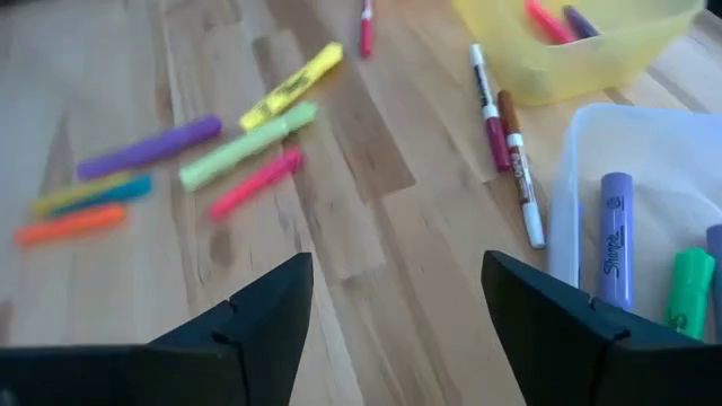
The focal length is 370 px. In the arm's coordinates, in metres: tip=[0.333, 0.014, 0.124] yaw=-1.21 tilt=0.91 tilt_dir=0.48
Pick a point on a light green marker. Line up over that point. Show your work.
Light green marker: at (196, 174)
Going straight down, the gripper lands at: (419, 344)
Error right in the image ≈ -0.162 m
Error up in the image ≈ 0.125 m
Image right, in the arm's axes = (cos(yaw), sin(yaw)) = (cos(-1.21), sin(-1.21)) = (0.353, -0.936)
Image up, in the arm's axes = (-sin(yaw), cos(yaw)) = (0.936, 0.353)
Move = error right × image right + error up × image up = -0.162 × (0.353, -0.936) + 0.125 × (0.936, 0.353) = (0.060, 0.196) m
Goal = tip + move = (0.333, 0.014) + (0.060, 0.196) = (0.393, 0.210) m
Length of the move = √(0.060² + 0.196²) = 0.205 m
Lined up already (within 0.02 m)? 0.205 ≥ 0.02, so no
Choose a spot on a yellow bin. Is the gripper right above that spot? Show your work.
Yellow bin: at (547, 73)
Going straight down, the gripper lands at: (419, 344)
Error right in the image ≈ 0.105 m
Error up in the image ≈ 0.174 m
Image right, in the arm's axes = (cos(yaw), sin(yaw)) = (cos(-1.21), sin(-1.21)) = (0.353, -0.936)
Image up, in the arm's axes = (-sin(yaw), cos(yaw)) = (0.936, 0.353)
Move = error right × image right + error up × image up = 0.105 × (0.353, -0.936) + 0.174 × (0.936, 0.353) = (0.200, -0.037) m
Goal = tip + move = (0.333, 0.014) + (0.200, -0.037) = (0.533, -0.023) m
Length of the move = √(0.200² + (-0.037)²) = 0.203 m
Lined up (within 0.02 m)? 0.203 ≥ 0.02, so no
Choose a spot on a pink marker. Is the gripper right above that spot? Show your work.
Pink marker: at (289, 162)
Going straight down, the gripper lands at: (419, 344)
Error right in the image ≈ -0.092 m
Error up in the image ≈ 0.136 m
Image right, in the arm's axes = (cos(yaw), sin(yaw)) = (cos(-1.21), sin(-1.21)) = (0.353, -0.936)
Image up, in the arm's axes = (-sin(yaw), cos(yaw)) = (0.936, 0.353)
Move = error right × image right + error up × image up = -0.092 × (0.353, -0.936) + 0.136 × (0.936, 0.353) = (0.095, 0.134) m
Goal = tip + move = (0.333, 0.014) + (0.095, 0.134) = (0.428, 0.148) m
Length of the move = √(0.095² + 0.134²) = 0.164 m
Lined up (within 0.02 m)? 0.164 ≥ 0.02, so no
